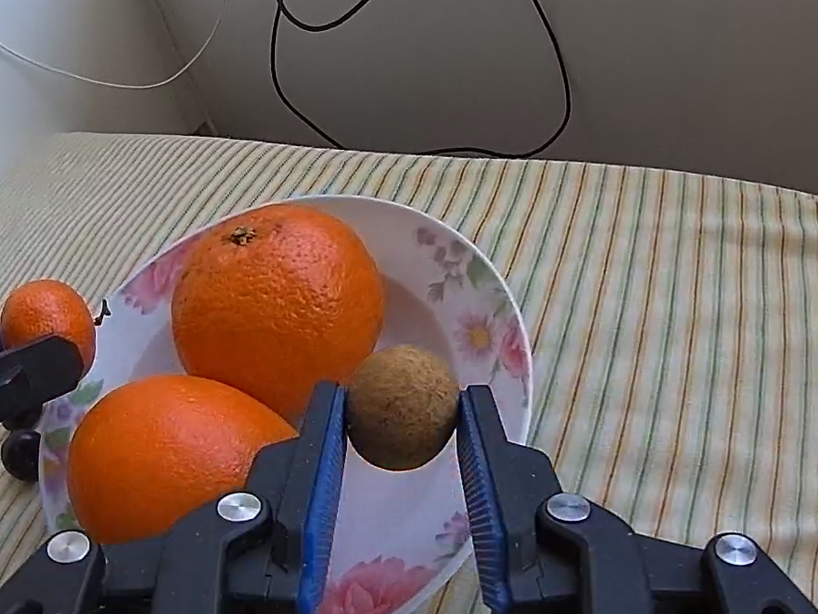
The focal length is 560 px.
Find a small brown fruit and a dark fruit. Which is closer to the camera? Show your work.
Small brown fruit: pixel (402, 418), depth ≈ 10.6 cm
Dark fruit: pixel (20, 454), depth ≈ 19.0 cm
Comparison: 10.6 < 19.0
Closer to the camera: small brown fruit
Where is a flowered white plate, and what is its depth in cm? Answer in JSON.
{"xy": [484, 312], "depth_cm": 17.6}
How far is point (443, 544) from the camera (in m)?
0.127
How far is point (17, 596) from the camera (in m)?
0.051
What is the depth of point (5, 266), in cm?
31.6
